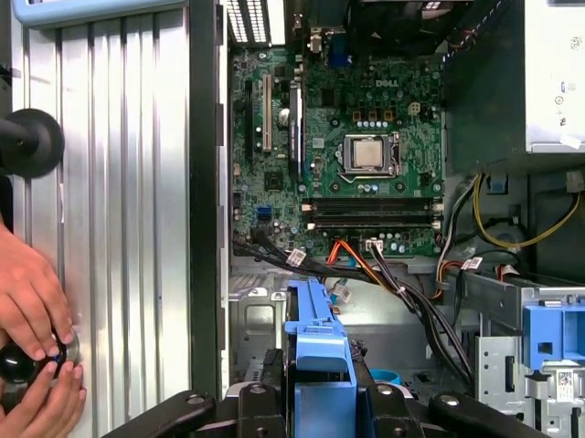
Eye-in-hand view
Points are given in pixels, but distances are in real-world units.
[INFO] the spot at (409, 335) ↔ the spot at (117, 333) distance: 36 centimeters
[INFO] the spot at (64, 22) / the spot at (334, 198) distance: 38 centimeters
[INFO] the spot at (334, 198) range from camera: 41 centimeters
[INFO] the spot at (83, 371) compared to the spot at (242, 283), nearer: the spot at (242, 283)
